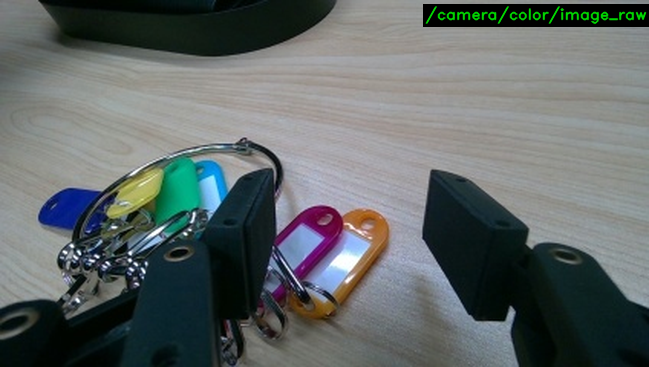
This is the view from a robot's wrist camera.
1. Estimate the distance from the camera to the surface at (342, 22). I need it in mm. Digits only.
242
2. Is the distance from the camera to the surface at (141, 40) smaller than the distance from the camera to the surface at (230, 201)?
nope
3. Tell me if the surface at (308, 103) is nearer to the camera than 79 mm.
nope
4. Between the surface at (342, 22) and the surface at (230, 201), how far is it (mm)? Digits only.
205
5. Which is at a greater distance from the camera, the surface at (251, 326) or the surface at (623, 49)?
surface at (623, 49)
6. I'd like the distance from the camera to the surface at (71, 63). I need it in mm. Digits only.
265
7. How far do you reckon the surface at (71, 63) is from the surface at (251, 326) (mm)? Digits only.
276
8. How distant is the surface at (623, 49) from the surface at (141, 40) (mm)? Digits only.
316
